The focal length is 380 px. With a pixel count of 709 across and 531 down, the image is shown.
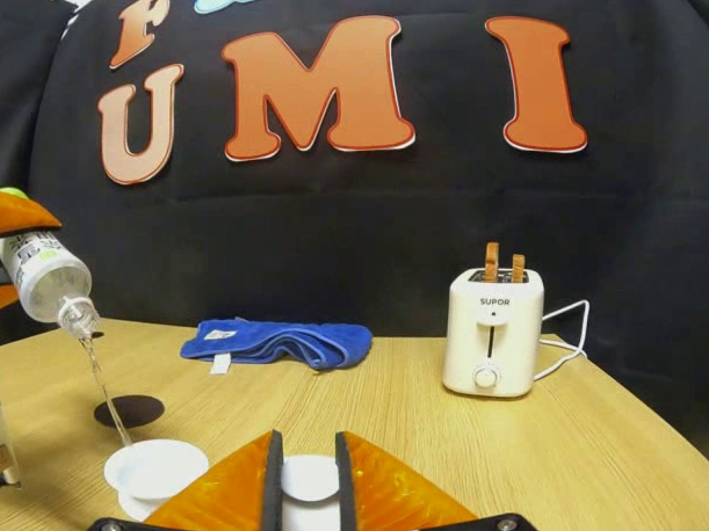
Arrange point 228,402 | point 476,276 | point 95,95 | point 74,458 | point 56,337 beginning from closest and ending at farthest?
point 74,458
point 228,402
point 476,276
point 56,337
point 95,95

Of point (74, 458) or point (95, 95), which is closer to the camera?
point (74, 458)

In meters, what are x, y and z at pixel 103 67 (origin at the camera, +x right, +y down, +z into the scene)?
(-0.676, -0.650, 0.719)

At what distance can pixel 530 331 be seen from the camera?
0.38 metres

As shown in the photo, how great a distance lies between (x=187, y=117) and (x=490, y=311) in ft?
2.30

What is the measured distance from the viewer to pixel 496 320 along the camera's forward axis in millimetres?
389

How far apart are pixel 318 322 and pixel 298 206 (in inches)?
9.79

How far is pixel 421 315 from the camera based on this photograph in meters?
0.65

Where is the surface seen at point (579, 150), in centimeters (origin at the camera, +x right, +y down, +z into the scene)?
(36.8, -20.8, 48.9)

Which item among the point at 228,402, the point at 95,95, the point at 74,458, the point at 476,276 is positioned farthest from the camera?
the point at 95,95

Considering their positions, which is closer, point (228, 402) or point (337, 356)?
point (228, 402)

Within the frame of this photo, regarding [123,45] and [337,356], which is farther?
[123,45]

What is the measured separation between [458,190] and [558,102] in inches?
9.88

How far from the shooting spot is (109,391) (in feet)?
1.37

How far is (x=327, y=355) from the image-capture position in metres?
0.55

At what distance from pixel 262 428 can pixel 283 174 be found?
0.48 m

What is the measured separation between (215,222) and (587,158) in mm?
695

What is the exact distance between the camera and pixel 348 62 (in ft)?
1.86

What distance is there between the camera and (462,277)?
1.654 feet

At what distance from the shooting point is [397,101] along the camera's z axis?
22.05 inches

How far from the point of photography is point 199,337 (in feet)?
2.14

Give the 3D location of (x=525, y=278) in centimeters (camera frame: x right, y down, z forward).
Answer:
(22.1, 1.8, 44.3)

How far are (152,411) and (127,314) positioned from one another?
1.675ft
